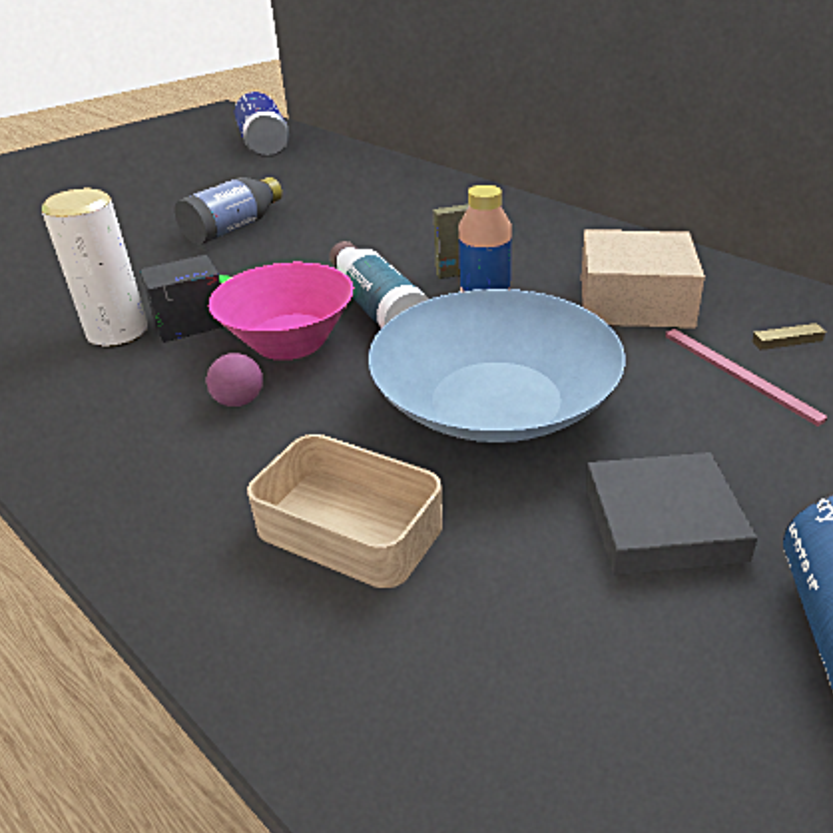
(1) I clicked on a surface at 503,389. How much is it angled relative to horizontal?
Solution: 0 deg
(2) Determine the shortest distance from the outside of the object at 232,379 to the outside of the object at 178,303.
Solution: 10 cm
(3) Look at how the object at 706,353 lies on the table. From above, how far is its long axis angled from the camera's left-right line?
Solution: 59 deg
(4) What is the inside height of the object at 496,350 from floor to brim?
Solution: 5 cm
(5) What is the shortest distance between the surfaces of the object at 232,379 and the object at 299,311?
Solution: 2 cm
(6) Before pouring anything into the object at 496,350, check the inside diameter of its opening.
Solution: 20 cm
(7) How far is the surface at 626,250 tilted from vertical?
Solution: 90 deg
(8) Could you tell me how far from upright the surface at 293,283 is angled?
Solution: 32 deg
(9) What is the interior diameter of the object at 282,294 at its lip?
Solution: 12 cm
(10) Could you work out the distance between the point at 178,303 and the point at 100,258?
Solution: 7 cm
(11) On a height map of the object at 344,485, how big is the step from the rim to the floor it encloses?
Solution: 3 cm
